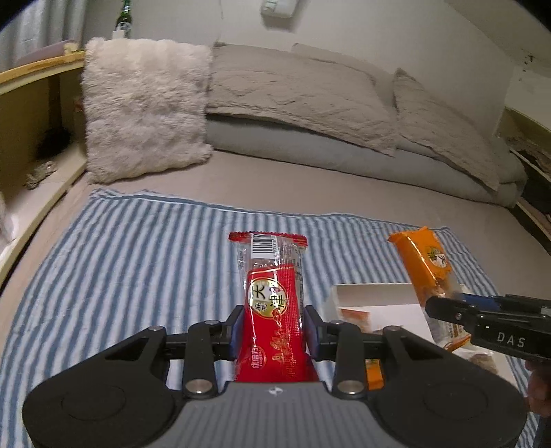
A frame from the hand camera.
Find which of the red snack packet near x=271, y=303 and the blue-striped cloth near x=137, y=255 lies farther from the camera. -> blue-striped cloth
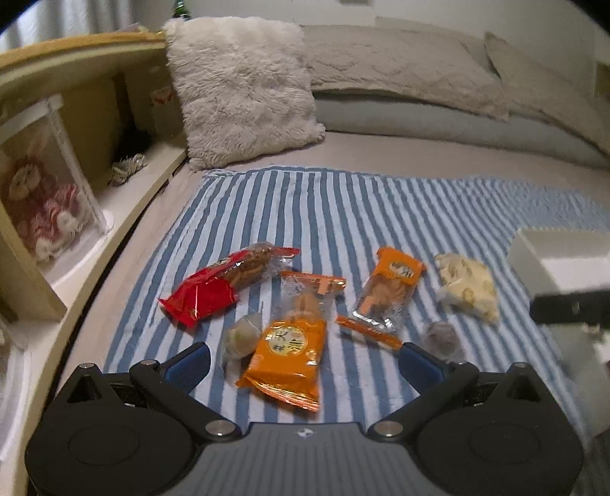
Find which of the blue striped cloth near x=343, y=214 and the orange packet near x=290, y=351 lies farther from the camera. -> blue striped cloth
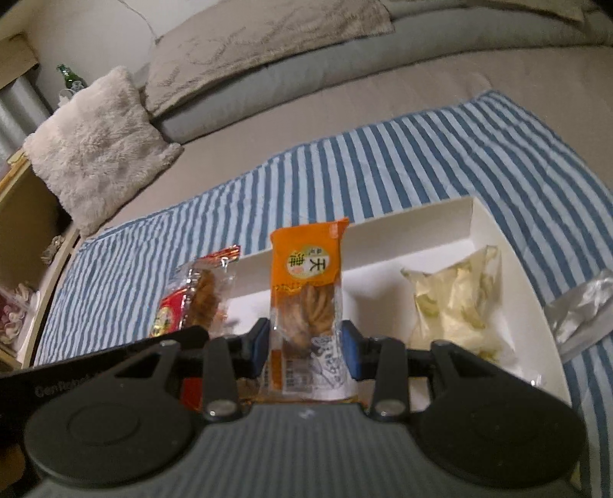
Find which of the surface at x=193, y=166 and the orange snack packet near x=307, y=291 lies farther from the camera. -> surface at x=193, y=166
